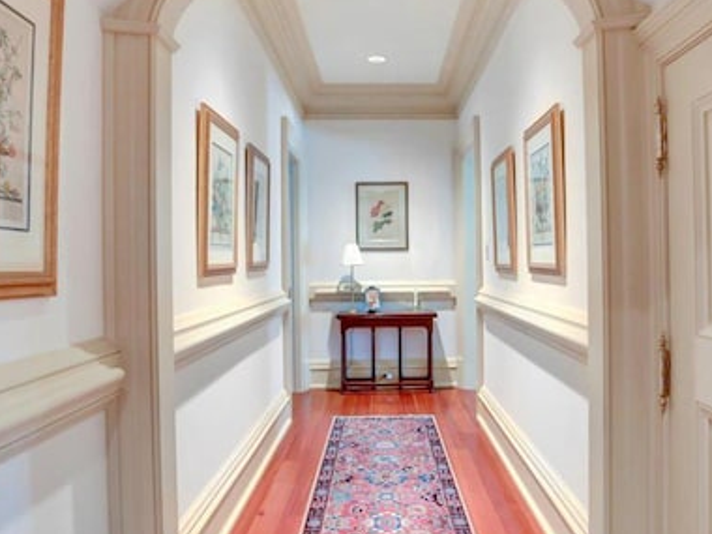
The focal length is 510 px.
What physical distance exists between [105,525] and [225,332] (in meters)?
0.99

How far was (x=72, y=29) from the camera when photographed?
1.29 metres

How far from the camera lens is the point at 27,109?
43.2 inches

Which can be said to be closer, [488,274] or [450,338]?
[488,274]

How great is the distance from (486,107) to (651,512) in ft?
9.18

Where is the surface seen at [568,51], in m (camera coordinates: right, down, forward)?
(0.81, -0.82, 1.88)

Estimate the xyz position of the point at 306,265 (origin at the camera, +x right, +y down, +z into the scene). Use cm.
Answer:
(-43, -2, 479)

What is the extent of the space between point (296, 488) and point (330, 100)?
3279 mm

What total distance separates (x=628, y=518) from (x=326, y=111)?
4.12m

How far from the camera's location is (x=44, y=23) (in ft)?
3.77

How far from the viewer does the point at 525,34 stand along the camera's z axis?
2.47 m

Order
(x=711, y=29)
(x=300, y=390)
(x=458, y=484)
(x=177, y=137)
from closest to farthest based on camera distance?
(x=711, y=29)
(x=177, y=137)
(x=458, y=484)
(x=300, y=390)

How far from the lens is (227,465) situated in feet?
7.87

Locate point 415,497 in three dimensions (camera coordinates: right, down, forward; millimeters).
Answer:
(310, 1163, 2562)

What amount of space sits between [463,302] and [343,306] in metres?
1.12

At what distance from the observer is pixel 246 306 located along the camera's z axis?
2.76 meters

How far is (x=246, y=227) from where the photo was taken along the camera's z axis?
2.80 metres

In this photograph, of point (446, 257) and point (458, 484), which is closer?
point (458, 484)

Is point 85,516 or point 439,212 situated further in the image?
point 439,212

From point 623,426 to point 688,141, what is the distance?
29.6 inches

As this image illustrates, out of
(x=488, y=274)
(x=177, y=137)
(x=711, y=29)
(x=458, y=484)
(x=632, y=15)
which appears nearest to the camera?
(x=711, y=29)

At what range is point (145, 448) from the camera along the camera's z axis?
1426mm

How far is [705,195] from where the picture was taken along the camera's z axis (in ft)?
3.66
